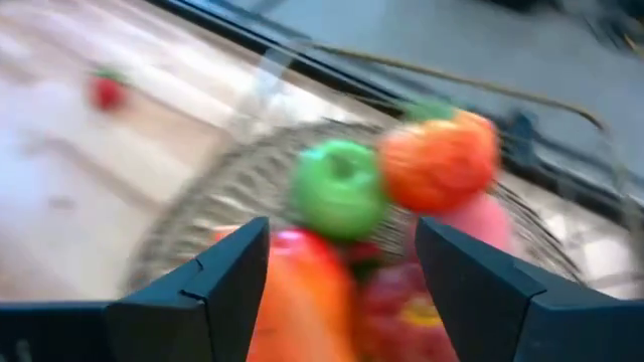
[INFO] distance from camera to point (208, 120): 0.354 meters
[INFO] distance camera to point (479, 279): 0.074 meters
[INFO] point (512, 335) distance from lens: 0.064 meters
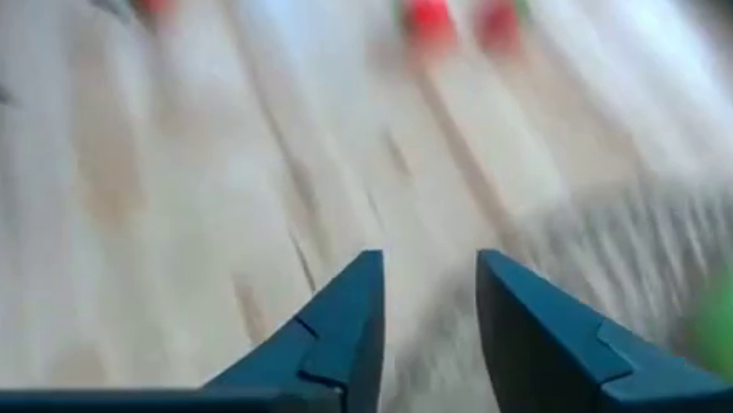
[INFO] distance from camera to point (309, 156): 0.371 meters
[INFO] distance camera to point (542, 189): 0.339 meters
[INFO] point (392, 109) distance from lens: 0.377 meters
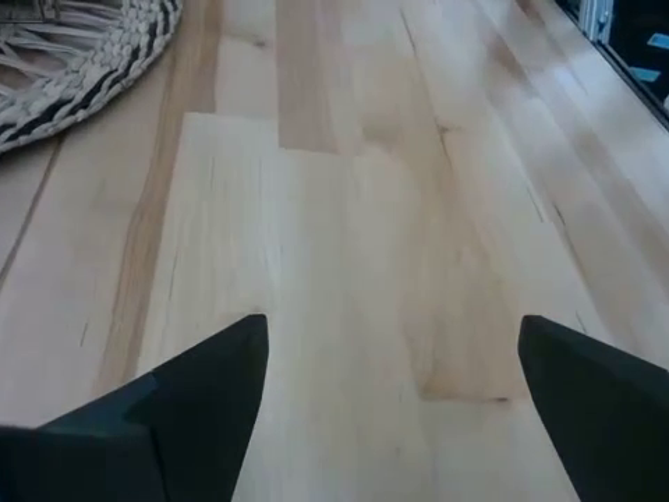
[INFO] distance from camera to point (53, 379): 0.130 meters
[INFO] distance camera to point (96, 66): 0.213 meters
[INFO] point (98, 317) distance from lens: 0.145 meters
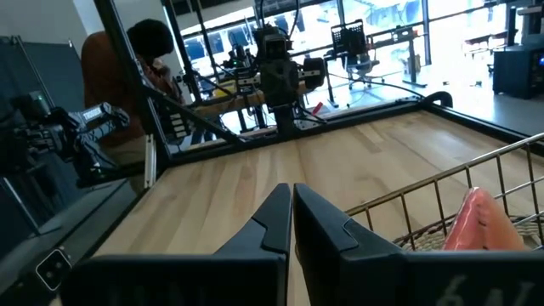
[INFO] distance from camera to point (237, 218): 0.439 meters
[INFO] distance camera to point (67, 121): 0.693 meters
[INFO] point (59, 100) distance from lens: 2.759 meters
